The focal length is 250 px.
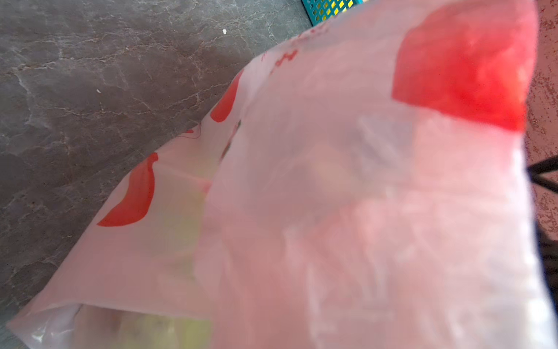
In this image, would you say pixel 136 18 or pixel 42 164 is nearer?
pixel 42 164

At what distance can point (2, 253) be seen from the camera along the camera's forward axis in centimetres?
17.5

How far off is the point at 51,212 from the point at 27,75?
0.348 ft

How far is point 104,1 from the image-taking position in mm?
255

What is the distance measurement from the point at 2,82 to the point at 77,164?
0.07 meters

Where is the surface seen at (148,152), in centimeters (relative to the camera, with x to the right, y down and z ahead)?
(-12.4, -1.9, 24.1)

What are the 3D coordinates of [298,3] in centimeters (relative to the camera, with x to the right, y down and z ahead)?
(3.5, -28.1, 43.4)

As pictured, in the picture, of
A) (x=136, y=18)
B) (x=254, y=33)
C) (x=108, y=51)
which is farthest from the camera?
(x=254, y=33)

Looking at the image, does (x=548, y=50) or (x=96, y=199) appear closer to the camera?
(x=96, y=199)

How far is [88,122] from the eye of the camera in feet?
0.73

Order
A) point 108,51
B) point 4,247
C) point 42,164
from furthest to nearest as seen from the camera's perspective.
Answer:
point 108,51, point 42,164, point 4,247

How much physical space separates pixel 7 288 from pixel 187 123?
177 millimetres

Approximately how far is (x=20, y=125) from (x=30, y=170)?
34mm

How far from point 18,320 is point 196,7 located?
32.5cm

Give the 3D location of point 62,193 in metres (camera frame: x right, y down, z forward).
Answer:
(-0.168, 0.014, 0.200)

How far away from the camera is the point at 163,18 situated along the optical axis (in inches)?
11.25

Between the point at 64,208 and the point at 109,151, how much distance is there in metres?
0.05

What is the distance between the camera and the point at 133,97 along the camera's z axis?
0.25m

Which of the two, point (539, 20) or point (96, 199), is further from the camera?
point (539, 20)

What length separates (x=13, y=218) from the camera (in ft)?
0.60

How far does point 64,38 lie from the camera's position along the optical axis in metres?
0.23

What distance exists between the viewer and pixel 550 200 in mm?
483

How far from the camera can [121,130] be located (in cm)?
23.4
